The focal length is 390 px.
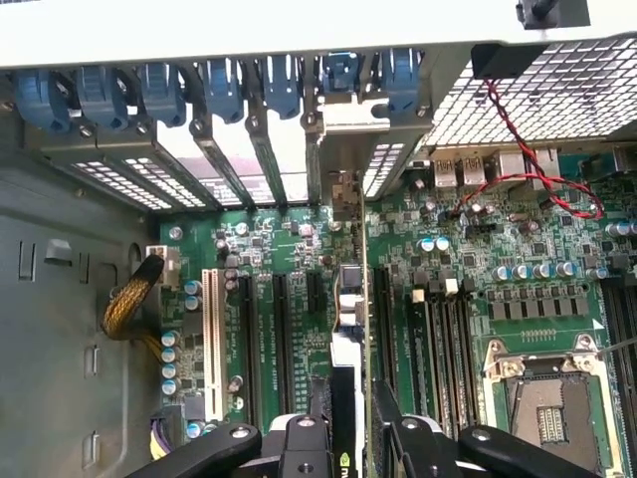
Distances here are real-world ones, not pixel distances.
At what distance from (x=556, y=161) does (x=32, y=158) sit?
25.9 centimetres

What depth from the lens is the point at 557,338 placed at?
0.786 feet

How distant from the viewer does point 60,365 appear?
6.14 inches

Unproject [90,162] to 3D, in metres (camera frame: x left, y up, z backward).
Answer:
(0.090, 0.032, -0.154)

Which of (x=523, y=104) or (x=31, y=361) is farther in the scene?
(x=523, y=104)

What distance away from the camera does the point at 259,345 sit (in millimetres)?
238

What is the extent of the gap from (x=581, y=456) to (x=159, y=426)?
0.243 meters

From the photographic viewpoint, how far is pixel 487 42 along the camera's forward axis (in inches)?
4.08

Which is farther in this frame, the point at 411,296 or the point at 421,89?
the point at 411,296

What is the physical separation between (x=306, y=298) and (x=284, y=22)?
0.551ft

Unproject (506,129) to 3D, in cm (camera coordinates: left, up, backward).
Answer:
(-9.9, 6.0, -20.4)

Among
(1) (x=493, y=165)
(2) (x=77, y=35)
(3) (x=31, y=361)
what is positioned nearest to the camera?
(2) (x=77, y=35)

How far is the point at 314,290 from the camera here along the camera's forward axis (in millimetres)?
235

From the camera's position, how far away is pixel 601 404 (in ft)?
0.768

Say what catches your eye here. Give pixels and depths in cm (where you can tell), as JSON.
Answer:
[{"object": "gpu", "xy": [348, 328]}, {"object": "CPU socket", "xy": [542, 389], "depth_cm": 23.4}, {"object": "green motherboard", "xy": [468, 298], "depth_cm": 23.2}]

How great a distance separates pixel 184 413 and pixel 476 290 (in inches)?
7.55

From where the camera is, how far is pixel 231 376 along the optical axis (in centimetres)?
23.4

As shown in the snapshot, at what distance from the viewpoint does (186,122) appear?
0.465 feet
